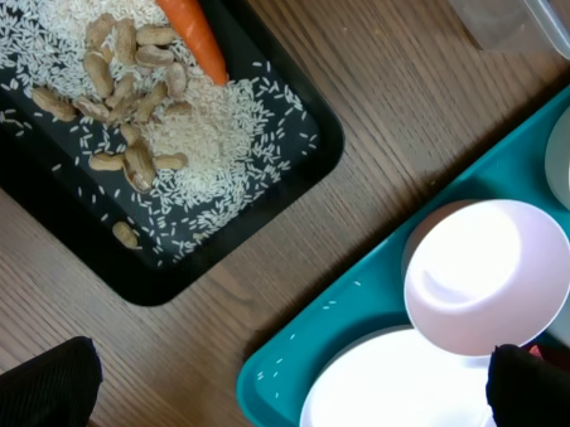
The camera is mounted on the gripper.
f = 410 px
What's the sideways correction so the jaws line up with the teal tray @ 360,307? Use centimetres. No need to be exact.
5 cm right

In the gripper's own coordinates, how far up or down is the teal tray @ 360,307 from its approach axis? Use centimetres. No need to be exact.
14 cm down

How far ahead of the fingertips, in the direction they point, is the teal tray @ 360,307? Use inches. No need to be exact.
about 8 in

